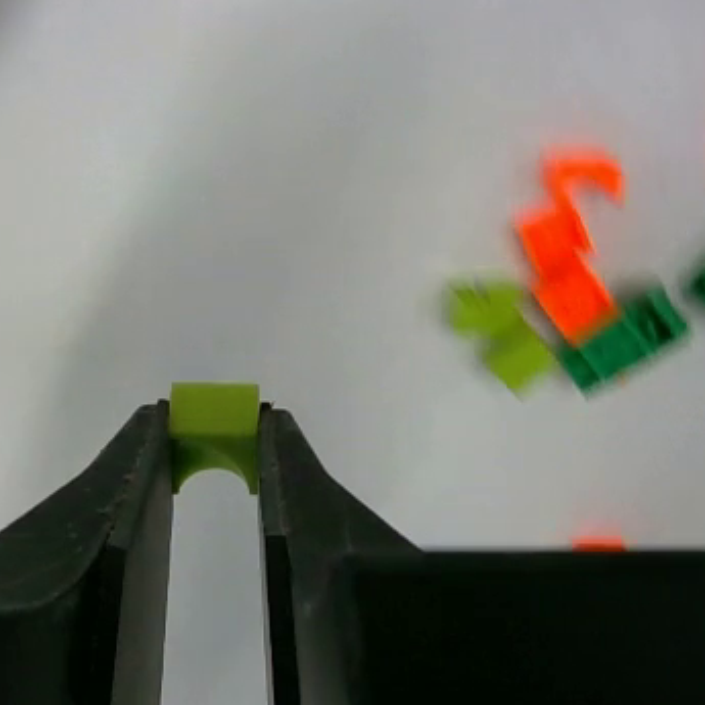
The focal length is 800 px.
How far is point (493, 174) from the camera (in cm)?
21.9
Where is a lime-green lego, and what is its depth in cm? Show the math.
Pixel: (211, 415)
Opposite edges: (212, 469), (215, 384)
Size in the image = √((215 − 212)² + (469 − 384)²) = 85 px
Actual size ≈ 1.5 cm
Depth = focal length × actual size ÷ size in the image = 800 × 1.5 ÷ 85 = 14.1 cm
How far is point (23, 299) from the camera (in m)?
0.240
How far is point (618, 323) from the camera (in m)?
0.218
